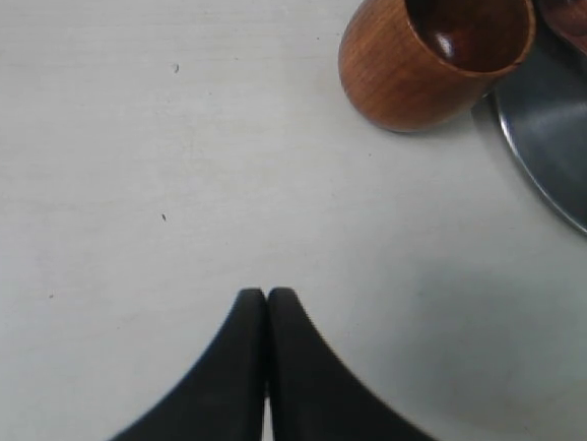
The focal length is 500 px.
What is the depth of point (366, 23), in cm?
23.4
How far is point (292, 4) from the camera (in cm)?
28.6
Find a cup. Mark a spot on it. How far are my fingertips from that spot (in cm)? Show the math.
Where the fingertips would meet: at (267, 327), depth ≈ 12.0 cm
Cup: at (418, 63), depth ≈ 21.2 cm
Ahead = object depth - fingertip depth = 21.2 - 12.0 = 9.2 cm
Right of the fingertips ≈ 6.5 cm
Down from the fingertips ≈ -8.7 cm
Distance = sqrt(ahead^2 + right^2 + down^2) = sqrt(9.2^2 + 6.5^2 + (-8.7)^2) = 14.2 cm
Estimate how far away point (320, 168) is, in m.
0.268
